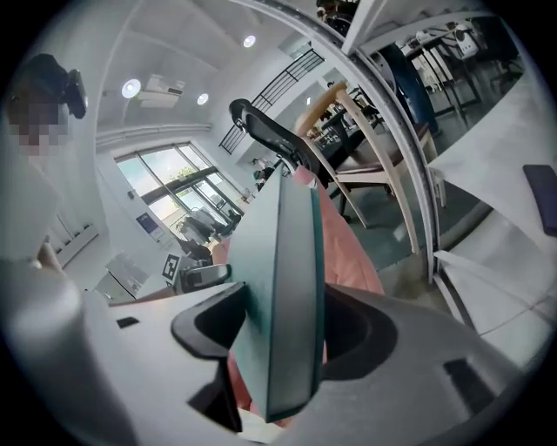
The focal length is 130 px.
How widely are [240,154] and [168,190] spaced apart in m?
4.033

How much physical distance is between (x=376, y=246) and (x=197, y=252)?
10.114ft

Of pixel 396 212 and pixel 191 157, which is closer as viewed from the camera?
pixel 396 212

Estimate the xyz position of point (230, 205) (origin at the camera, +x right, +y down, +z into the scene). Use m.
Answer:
(-1.582, -0.405, 4.079)

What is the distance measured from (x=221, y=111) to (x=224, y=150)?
1948 mm

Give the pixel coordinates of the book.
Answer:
[291, 288]

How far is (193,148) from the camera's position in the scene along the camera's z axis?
193.26 inches

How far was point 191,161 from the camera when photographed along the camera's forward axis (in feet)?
14.820

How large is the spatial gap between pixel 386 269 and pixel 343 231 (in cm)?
47.9

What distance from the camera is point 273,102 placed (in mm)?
4630

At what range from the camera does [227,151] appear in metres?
6.127

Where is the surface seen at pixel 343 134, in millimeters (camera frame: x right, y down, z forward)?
(397, -513, 682)

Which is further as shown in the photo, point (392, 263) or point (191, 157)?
point (191, 157)

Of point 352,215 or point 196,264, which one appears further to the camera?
point 352,215

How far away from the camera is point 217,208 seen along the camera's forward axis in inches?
154.88

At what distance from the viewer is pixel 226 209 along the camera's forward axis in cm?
389.3

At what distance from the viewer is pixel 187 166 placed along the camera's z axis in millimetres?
4309

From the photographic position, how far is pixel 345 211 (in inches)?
40.89
